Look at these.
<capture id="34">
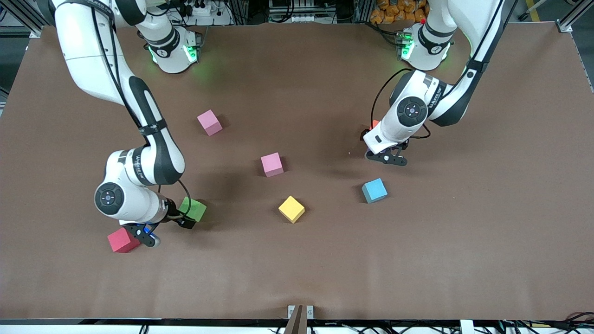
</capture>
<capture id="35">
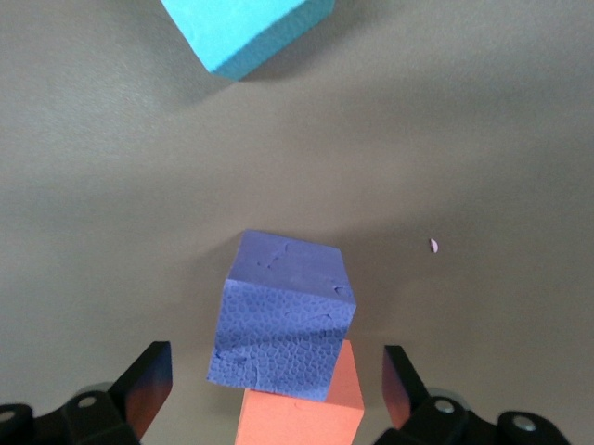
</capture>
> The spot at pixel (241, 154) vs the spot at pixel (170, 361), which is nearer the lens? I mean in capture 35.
The spot at pixel (170, 361).
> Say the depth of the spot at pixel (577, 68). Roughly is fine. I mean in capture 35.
7 in.
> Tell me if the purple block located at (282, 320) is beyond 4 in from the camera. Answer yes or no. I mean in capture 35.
Yes.
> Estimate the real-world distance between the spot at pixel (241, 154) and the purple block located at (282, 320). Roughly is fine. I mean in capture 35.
4 in.
